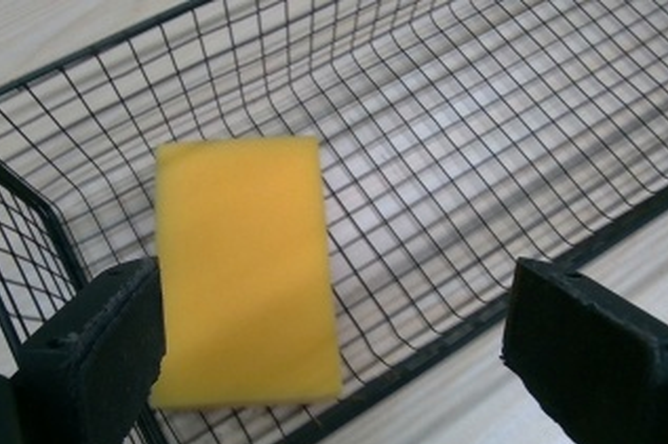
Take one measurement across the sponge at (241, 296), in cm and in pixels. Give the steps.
Actual size ~ 10.8 cm
Opposite edges: (233, 139), (247, 405)
Apparent size = sqrt((247 - 233)**2 + (405 - 139)**2) = 266 px
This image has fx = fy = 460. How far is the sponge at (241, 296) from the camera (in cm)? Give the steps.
Distance from the camera = focal length * actual size / apparent size = 460 * 10.8 / 266 = 18.7 cm
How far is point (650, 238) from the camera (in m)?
0.217
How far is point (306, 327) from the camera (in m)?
0.171
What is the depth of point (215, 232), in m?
0.182
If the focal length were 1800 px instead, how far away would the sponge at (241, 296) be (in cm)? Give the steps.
Distance from the camera = focal length * actual size / apparent size = 1800 * 10.8 / 266 = 73.1 cm
